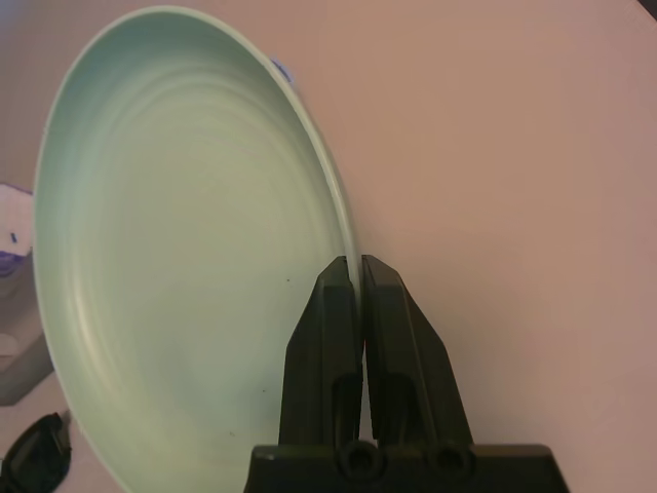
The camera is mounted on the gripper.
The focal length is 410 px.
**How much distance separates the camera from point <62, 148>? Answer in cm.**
19.2

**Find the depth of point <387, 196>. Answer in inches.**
9.8

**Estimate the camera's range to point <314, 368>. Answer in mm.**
83

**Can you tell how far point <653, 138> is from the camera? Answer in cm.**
19.1

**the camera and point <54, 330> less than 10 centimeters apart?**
No

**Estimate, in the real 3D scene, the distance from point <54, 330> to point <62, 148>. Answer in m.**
0.090

